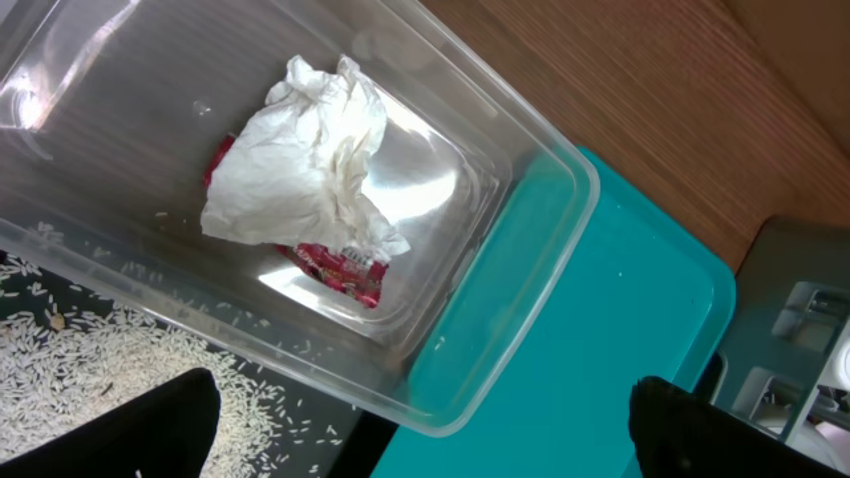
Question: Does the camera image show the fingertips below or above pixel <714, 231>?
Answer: The fingertips appear below pixel <714, 231> in the camera image.

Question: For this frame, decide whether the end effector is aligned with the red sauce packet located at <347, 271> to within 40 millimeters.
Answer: no

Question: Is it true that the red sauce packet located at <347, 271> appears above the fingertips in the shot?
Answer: Yes.

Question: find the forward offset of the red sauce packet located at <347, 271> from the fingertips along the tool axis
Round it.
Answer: In the gripper's forward direction, the gap from the tips to the red sauce packet located at <347, 271> measures 0.17 meters.

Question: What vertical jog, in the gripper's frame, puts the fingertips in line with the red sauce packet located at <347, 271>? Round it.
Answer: The TCP, moving up or down in the tool frame to center on the red sauce packet located at <347, 271>, needs to go 0.07 meters down.

